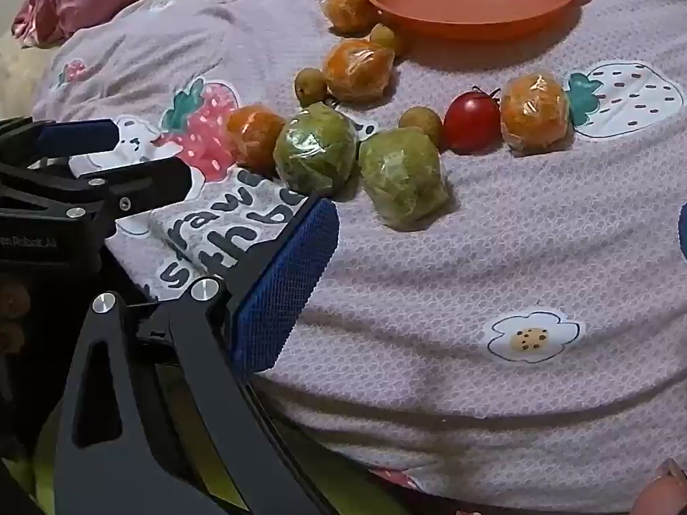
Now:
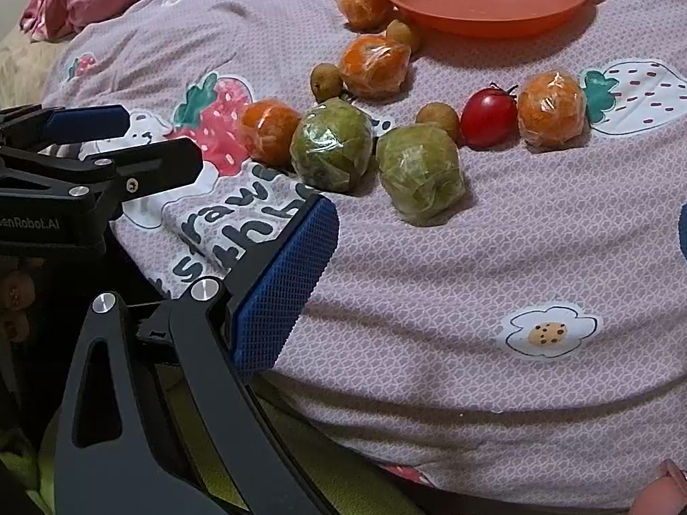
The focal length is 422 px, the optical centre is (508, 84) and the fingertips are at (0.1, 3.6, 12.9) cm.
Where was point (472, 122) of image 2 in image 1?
[454, 126]
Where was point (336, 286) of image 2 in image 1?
[319, 291]
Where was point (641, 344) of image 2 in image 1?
[625, 349]
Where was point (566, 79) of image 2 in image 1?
[549, 81]
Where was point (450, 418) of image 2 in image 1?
[433, 424]
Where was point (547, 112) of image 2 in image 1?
[529, 116]
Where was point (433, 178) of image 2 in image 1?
[414, 183]
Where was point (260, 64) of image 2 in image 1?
[246, 69]
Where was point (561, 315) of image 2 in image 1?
[543, 320]
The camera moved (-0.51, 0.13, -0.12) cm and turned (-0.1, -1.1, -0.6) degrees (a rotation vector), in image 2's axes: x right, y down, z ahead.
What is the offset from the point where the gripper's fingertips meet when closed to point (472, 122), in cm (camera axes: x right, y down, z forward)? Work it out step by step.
In image 1: (454, 126)
Lens distortion: small
Corrected for the turn = (454, 126) rotated by (0.1, 1.1, 0.6) degrees = (462, 125)
Parallax in x = 462 - 472 = -10 px
Pixels from centre = 462 - 508 = -46 px
Depth = (focal length * move right - pixels from centre * move ahead) / parallax = (422 * (-0.51) - (-46) * (-0.12)) / (-10) = (-215.22 - 5.52) / (-10) = -220.74 / (-10) = 22.1 cm
Right of the camera = (x - centre x) * depth / focal length = (472 - 508) * 22.1 / 422 = -1.9 cm
Down from the camera = (y - centre y) * depth / focal length = (122 - 84) * 22.1 / 422 = 2.0 cm
From the fingertips = (right, down, depth) - fingertips = (-1.9, 2.0, 22.1) - (0.1, 3.6, 12.9) = (-2.0, -1.6, 9.2) cm
Between the fingers? no
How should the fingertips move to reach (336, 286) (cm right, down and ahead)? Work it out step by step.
In image 1: (319, 291)
Lens distortion: too large to triangulate
Depth by eye: about 15.5 cm
Right of the camera: about -7.4 cm
Down from the camera: about 8.7 cm
From the fingertips = (right, down, depth) - fingertips = (-7.4, 8.7, 15.5) - (0.1, 3.6, 12.9) = (-7.5, 5.1, 2.6) cm
Between the fingers? no
